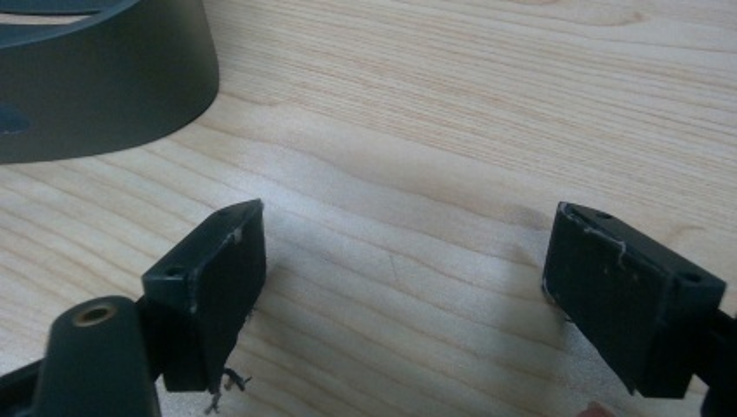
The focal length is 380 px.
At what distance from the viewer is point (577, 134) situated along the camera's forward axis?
168 millimetres

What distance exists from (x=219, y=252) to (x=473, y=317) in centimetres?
9.3

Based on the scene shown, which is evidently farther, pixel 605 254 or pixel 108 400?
pixel 605 254

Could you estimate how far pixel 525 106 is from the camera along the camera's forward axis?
0.176 metres

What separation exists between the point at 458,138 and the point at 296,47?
0.099 meters

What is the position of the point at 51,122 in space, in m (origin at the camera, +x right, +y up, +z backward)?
(-0.127, 0.034, -0.150)

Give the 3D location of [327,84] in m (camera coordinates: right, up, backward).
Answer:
(-0.020, 0.061, -0.186)

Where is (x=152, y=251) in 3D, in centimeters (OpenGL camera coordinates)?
(-8.6, -1.7, -15.0)

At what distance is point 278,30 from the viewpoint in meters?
0.206

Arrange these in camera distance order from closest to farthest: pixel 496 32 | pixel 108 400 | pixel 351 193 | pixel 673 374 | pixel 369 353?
pixel 108 400 < pixel 673 374 < pixel 369 353 < pixel 351 193 < pixel 496 32

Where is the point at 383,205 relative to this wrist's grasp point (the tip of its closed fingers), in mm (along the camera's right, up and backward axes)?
(-3, 7, -42)

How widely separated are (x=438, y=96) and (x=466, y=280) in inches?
3.55

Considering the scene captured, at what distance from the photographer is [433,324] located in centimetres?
13.3

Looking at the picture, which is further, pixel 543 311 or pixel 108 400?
pixel 543 311

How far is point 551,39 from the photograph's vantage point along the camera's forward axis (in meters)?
0.196

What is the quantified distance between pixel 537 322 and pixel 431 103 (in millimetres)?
105

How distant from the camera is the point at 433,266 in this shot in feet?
0.467

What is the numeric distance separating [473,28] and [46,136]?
207mm

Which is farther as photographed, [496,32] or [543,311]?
[496,32]

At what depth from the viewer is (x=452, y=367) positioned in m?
0.127

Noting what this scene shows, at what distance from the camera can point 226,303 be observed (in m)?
0.081

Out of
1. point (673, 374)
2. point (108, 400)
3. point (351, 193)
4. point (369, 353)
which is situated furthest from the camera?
point (351, 193)

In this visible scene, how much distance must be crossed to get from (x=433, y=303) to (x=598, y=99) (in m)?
0.127

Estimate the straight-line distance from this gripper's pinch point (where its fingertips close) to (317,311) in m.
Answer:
0.047

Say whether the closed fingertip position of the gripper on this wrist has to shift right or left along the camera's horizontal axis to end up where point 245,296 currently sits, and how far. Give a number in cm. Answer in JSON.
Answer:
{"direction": "left", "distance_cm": 3.8}

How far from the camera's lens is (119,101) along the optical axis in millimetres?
151

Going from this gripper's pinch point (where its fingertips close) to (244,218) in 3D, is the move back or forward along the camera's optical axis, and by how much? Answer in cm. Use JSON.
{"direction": "back", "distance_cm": 2.1}
